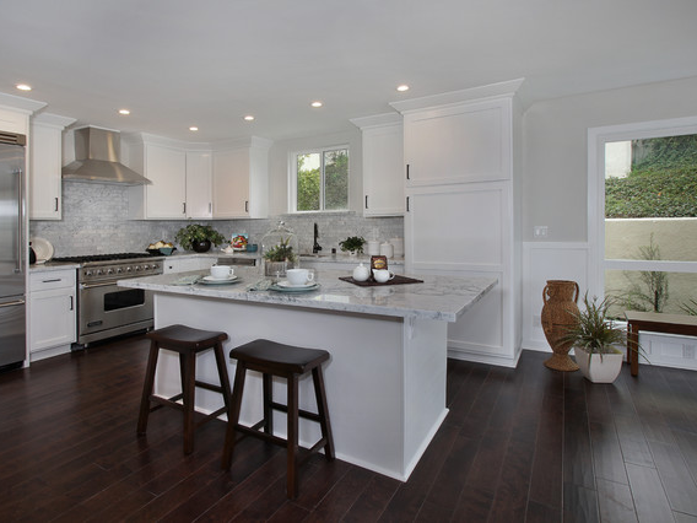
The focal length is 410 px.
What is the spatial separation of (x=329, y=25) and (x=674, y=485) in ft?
9.79

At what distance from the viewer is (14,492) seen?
1861 millimetres

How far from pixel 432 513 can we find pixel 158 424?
1.71m

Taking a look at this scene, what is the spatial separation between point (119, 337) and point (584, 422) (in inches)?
177

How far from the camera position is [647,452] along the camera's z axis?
7.44 ft

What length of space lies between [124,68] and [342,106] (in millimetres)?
1892

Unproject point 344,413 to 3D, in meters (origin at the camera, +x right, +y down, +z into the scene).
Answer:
(-0.02, 0.78, 2.14)

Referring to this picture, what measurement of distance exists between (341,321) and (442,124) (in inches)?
97.8

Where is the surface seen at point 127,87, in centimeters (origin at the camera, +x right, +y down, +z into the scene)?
(-185, -145, 340)

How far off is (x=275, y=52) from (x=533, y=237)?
2.91 m

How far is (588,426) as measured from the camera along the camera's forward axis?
2.56m

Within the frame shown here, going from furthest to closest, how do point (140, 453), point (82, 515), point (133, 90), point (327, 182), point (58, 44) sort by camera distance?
1. point (327, 182)
2. point (133, 90)
3. point (58, 44)
4. point (140, 453)
5. point (82, 515)

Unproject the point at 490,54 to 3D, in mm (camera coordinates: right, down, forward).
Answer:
(978, -1431, 2896)

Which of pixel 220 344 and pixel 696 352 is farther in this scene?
pixel 696 352

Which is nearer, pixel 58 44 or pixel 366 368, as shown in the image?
pixel 366 368

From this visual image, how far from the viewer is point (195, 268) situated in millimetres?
5333

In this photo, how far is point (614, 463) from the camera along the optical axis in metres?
2.16

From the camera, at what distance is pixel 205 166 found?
5.63 meters

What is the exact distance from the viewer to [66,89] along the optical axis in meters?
3.38

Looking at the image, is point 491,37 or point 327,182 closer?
point 491,37

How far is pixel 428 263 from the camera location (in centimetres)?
395

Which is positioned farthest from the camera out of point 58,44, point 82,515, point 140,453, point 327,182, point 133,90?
point 327,182

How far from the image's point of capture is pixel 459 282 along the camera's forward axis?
239cm
